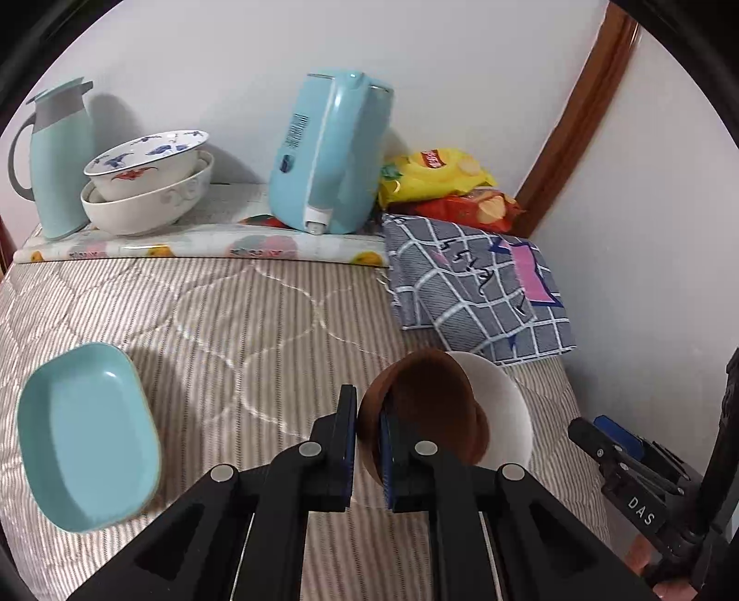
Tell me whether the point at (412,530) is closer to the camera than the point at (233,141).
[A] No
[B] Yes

B

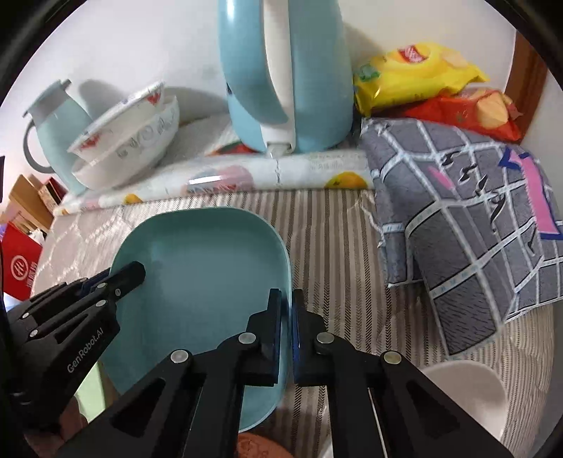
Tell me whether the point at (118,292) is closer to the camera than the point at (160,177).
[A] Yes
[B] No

A

